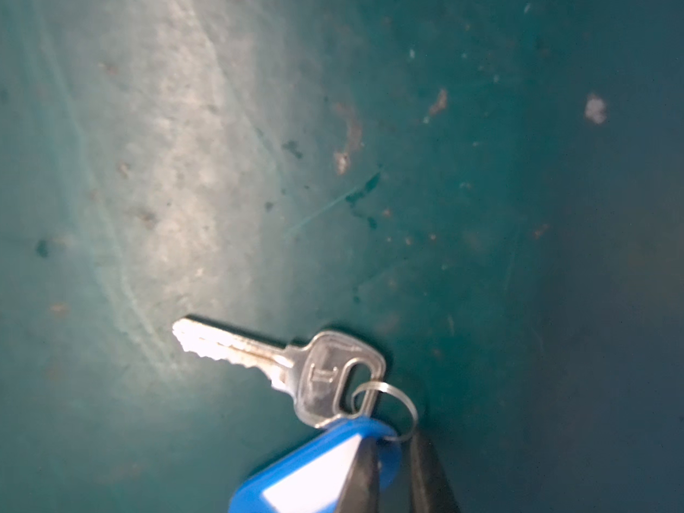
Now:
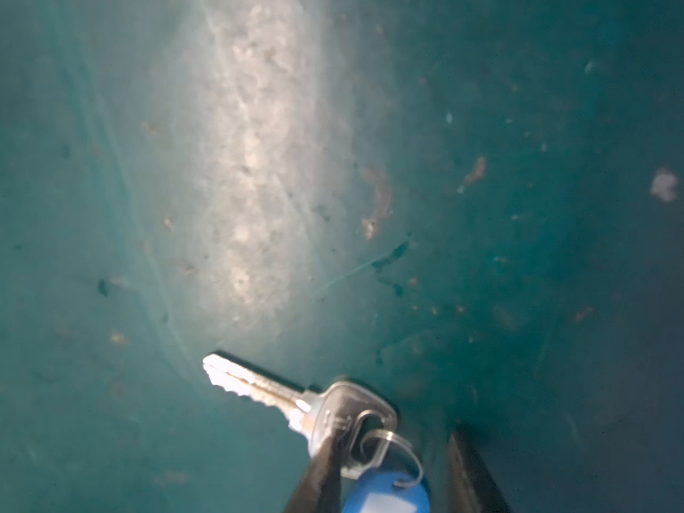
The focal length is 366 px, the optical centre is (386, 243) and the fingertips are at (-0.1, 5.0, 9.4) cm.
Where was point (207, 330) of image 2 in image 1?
[168, 287]
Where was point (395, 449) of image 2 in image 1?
[387, 399]
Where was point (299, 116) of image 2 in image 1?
[269, 54]
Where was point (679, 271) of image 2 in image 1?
[615, 184]
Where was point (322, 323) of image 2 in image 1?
[296, 265]
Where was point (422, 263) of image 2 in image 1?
[393, 194]
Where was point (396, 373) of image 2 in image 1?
[374, 310]
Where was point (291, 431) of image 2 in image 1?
[273, 391]
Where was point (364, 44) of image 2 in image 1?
out of view
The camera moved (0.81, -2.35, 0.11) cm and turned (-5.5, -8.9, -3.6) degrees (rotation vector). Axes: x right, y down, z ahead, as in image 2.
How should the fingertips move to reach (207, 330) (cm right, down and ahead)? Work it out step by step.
Same point in image 1: (168, 287)
Lens distortion: small
Corrected for the turn = (168, 287) rotated by (5.5, 8.9, 3.6) degrees = (239, 239)
Disparity in y = 239 - 330 = -91 px
Pixels from centre = 239 - 243 = -4 px
Depth = (focal length * move down - pixels from centre * move ahead) / disparity = (366 * (-2.35) - (-4) * 0.11) / (-91) = (-860.1 - (-0.44)) / (-91) = -859.66 / (-91) = 9.4 cm
Right of the camera = (x - centre x) * depth / focal length = (207 - 386) * 9.4 / 366 = -4.6 cm
Down from the camera = (y - centre y) * depth / focal length = (330 - 243) * 9.4 / 366 = 2.2 cm
From the fingertips = (right, down, depth) - fingertips = (-4.6, 2.2, 9.4) - (-0.1, 5.0, 9.4) = (-4.5, -2.8, 0.0) cm
Between the fingers? no
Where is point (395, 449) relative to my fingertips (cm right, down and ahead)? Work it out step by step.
Same point in image 1: (387, 399)
Lens distortion: small
Corrected for the turn = (387, 399) rotated by (5.5, 8.9, 3.6) degrees = (435, 362)
Disparity in y = 362 - 449 = -87 px
Pixels from centre = 362 - 243 = 119 px
Depth = (focal length * move down - pixels from centre * move ahead) / disparity = (366 * (-2.35) - 119 * 0.11) / (-87) = (-860.1 - 13.09) / (-87) = -873.19 / (-87) = 10.0 cm
Right of the camera: about 0.2 cm
Down from the camera: about 5.3 cm
From the fingertips = (right, down, depth) - fingertips = (0.2, 5.3, 10.0) - (-0.1, 5.0, 9.4) = (0.3, 0.3, 0.6) cm
Between the fingers? yes
